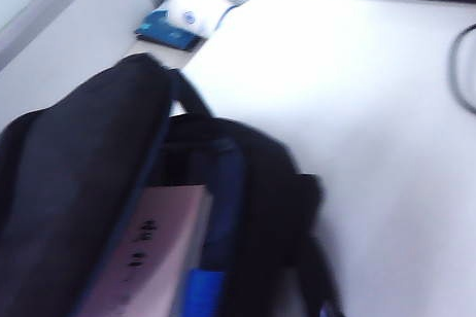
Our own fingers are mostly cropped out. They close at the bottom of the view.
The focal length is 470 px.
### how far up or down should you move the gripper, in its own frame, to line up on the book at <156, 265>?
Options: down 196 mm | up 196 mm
down 196 mm

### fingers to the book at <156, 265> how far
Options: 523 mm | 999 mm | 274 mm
274 mm

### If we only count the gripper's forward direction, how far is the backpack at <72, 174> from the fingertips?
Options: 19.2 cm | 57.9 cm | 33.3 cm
19.2 cm

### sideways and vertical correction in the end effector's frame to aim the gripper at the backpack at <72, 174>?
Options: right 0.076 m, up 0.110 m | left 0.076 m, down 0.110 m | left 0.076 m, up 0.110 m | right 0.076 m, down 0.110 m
left 0.076 m, down 0.110 m

